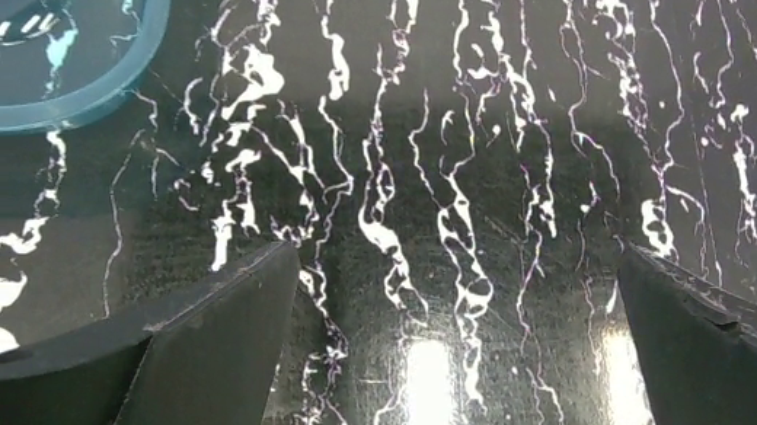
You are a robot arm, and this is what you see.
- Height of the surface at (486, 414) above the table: 0 cm.
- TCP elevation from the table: 24 cm.
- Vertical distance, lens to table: 38 cm.
